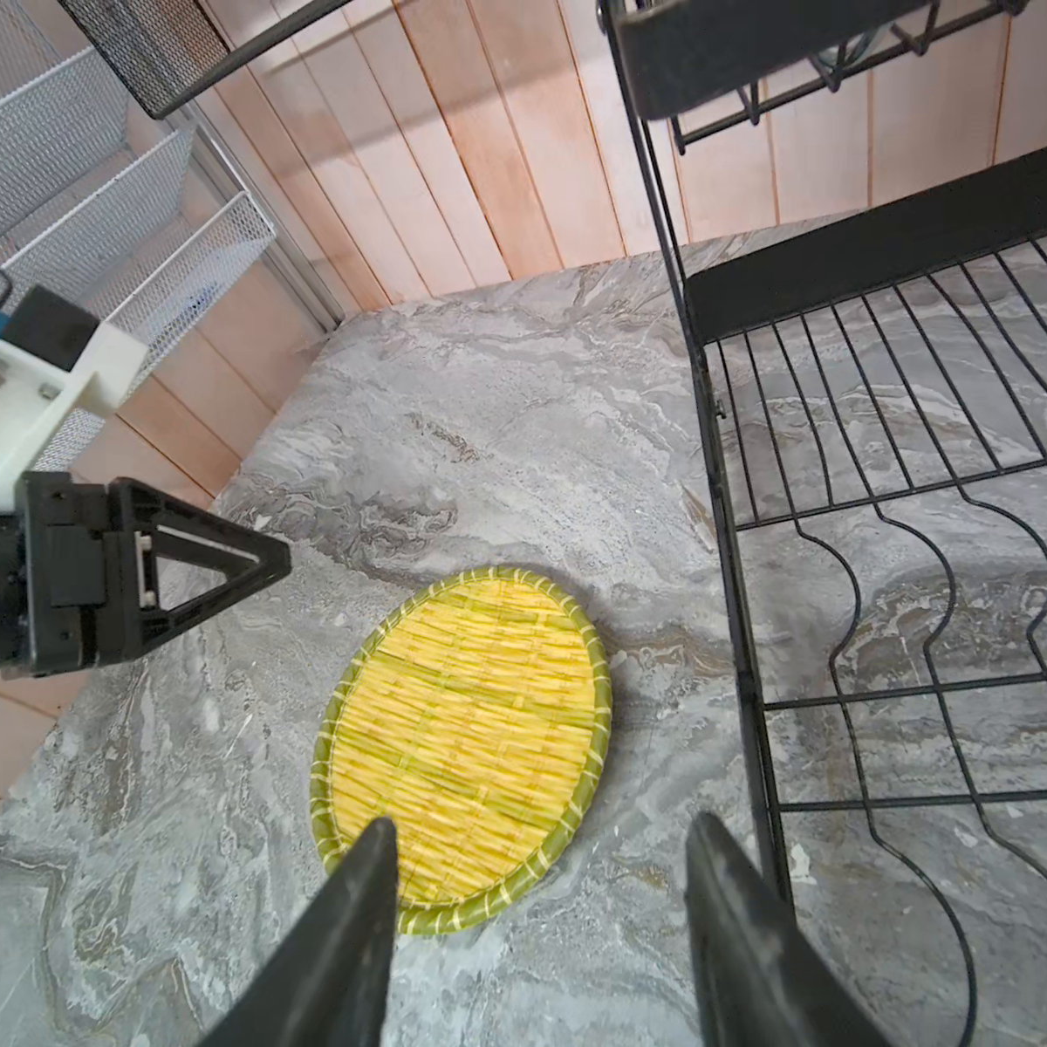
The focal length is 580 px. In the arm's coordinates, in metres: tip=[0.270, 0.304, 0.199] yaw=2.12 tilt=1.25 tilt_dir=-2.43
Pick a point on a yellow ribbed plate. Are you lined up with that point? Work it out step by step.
Yellow ribbed plate: pixel (467, 717)
Spot straight below the gripper: (742, 981)
Error right in the picture ≈ -0.122 m
Error up in the picture ≈ 0.118 m
Picture right, in the arm's axes = (cos(yaw), sin(yaw)) = (cos(2.12), sin(2.12)) = (-0.522, 0.853)
Picture up, in the arm's axes = (-sin(yaw), cos(yaw)) = (-0.853, -0.522)
Move = error right × picture right + error up × picture up = -0.122 × (-0.522, 0.853) + 0.118 × (-0.853, -0.522) = (-0.037, -0.166) m
Goal = tip + move = (0.270, 0.304) + (-0.037, -0.166) = (0.233, 0.138) m
Length of the move = √((-0.037)² + (-0.166)²) = 0.170 m
Lined up (within 0.02 m)? 0.170 ≥ 0.02, so no
